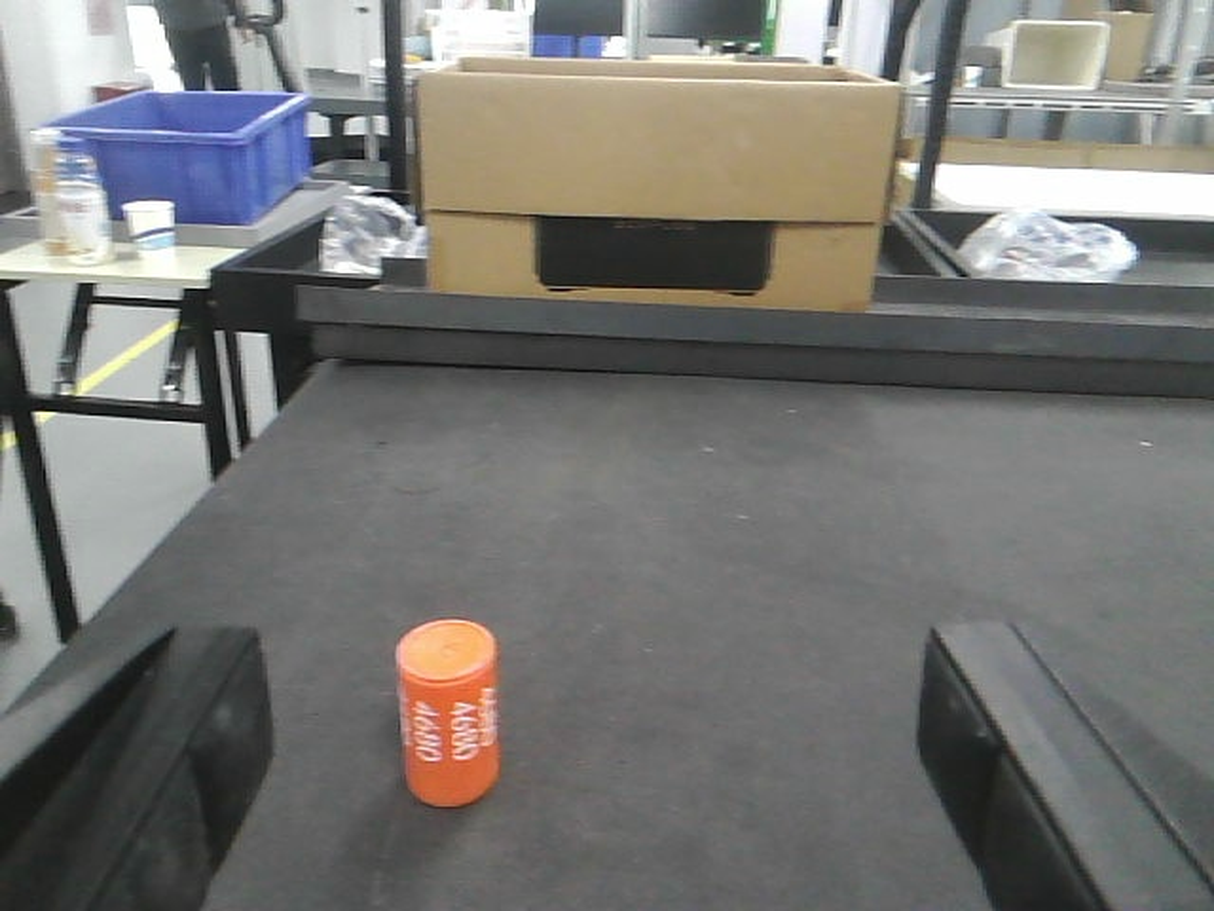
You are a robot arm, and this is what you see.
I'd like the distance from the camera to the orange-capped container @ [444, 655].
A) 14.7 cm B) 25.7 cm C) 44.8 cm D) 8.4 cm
C
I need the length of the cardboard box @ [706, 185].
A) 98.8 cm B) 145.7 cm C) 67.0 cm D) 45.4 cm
D
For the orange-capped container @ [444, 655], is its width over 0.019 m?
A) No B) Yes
B
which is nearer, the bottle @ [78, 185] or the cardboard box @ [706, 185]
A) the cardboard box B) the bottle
A
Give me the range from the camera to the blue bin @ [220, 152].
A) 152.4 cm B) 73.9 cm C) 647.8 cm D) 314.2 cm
A
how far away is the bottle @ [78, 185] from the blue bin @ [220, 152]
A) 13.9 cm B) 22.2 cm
B
